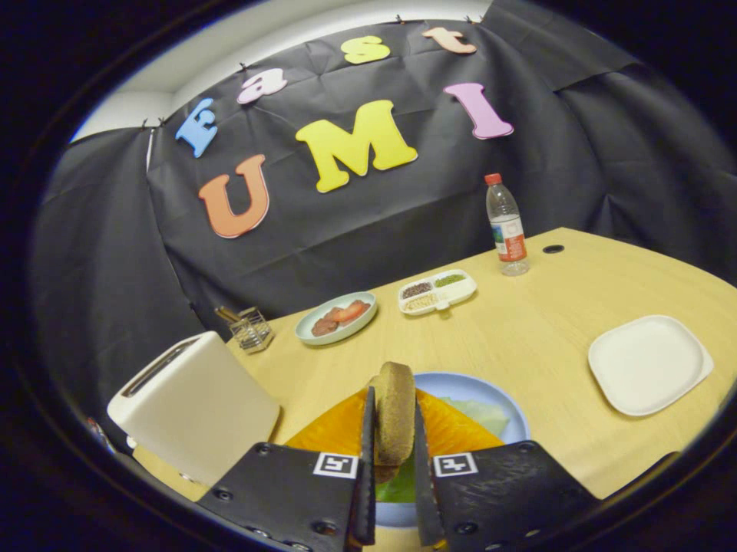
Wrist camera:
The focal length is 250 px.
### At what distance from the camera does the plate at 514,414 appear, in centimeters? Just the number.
13.9

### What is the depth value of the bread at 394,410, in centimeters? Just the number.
9.8

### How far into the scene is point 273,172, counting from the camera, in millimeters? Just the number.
758

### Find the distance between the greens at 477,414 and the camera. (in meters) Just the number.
0.163

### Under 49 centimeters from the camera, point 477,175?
No

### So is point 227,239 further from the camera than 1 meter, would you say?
No

